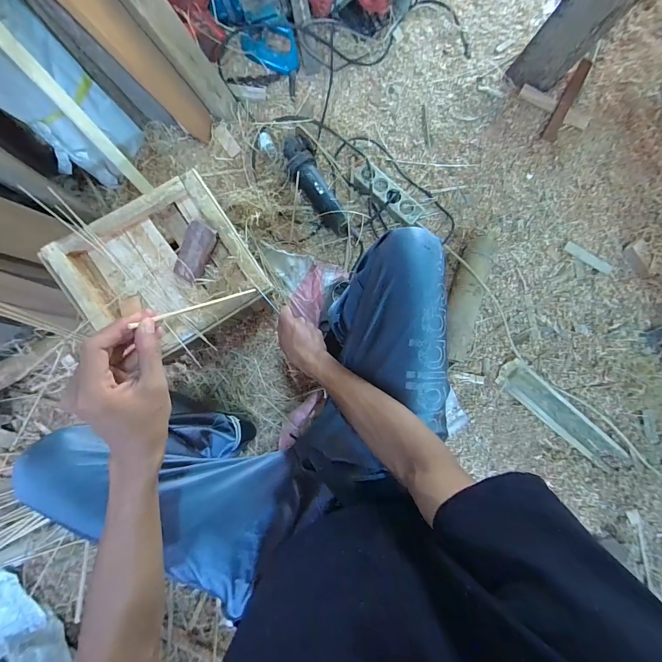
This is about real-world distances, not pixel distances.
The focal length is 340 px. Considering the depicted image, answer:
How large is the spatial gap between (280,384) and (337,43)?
937mm

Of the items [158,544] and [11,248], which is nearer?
[158,544]

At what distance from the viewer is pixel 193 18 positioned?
0.80 m

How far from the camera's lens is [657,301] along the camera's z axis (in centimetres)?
95.4

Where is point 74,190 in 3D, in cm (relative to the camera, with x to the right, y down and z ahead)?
(-66.2, -36.1, 87.4)

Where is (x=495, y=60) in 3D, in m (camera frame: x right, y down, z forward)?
(0.463, -0.761, 0.954)

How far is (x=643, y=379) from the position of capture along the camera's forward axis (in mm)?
909

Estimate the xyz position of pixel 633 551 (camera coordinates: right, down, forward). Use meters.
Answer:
(0.825, 0.599, 0.923)

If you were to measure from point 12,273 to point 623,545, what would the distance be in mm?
1611

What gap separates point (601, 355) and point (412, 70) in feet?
3.13

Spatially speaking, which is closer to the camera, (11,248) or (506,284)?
(11,248)

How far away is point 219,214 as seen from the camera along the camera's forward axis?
1.954ft

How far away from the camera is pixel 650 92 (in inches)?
34.63

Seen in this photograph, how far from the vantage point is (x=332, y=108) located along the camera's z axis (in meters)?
0.92

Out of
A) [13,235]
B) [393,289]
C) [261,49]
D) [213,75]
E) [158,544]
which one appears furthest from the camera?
[261,49]

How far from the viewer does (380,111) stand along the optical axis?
37.01 inches

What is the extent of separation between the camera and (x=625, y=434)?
2.997 feet

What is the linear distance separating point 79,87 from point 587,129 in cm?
122.5

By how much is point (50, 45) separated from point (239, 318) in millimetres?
626

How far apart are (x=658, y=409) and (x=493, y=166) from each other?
2.628 ft

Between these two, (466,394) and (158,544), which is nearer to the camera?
(158,544)

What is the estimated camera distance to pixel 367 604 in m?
0.38

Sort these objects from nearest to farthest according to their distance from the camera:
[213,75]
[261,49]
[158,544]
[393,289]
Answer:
[158,544]
[393,289]
[213,75]
[261,49]
